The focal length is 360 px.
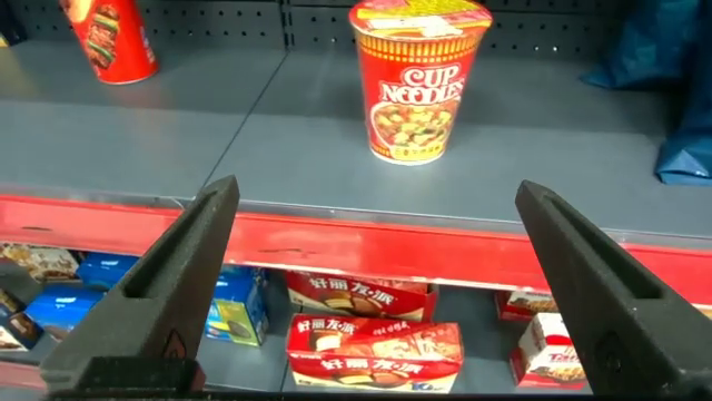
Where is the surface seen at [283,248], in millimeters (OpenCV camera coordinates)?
(-53, 37, 269)

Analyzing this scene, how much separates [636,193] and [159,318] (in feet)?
1.051

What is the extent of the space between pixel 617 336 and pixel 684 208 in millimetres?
255

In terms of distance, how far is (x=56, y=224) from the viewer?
287mm

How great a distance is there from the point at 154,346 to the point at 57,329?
2.073 ft

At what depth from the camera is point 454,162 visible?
30.3 cm

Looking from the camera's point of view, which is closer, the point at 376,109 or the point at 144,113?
the point at 376,109

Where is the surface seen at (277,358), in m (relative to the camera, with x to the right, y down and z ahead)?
(-0.127, 0.263, 0.602)

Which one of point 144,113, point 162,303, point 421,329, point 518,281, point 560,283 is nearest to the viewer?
point 162,303

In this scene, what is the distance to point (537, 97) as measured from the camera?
1.259ft

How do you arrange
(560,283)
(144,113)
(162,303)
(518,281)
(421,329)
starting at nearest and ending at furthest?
1. (162,303)
2. (560,283)
3. (518,281)
4. (144,113)
5. (421,329)

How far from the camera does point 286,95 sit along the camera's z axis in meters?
0.396

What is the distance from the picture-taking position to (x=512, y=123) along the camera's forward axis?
13.68 inches

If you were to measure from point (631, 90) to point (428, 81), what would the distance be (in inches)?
11.50

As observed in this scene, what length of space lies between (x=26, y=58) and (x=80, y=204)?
1.115 ft

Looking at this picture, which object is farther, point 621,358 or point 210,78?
point 210,78

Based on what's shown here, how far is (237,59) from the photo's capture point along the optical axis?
1.522 feet

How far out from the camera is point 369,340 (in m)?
0.509

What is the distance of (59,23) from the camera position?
49.7 cm

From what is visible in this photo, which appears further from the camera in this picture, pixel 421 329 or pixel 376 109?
pixel 421 329

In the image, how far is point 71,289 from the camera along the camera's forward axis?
0.554 m

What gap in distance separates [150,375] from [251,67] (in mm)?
442

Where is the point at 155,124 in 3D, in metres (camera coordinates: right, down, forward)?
(-0.196, -0.074, 0.357)
